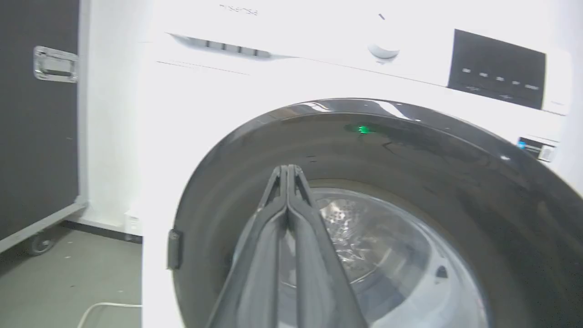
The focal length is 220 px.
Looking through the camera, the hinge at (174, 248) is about 31.4 centimetres away.
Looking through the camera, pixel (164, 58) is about 29.0 centimetres away.
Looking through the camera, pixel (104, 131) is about 89.4 centimetres away.
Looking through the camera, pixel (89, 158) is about 92.1 centimetres away.
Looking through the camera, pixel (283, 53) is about 27.4 centimetres away.
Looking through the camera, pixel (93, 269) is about 81.9 centimetres away.
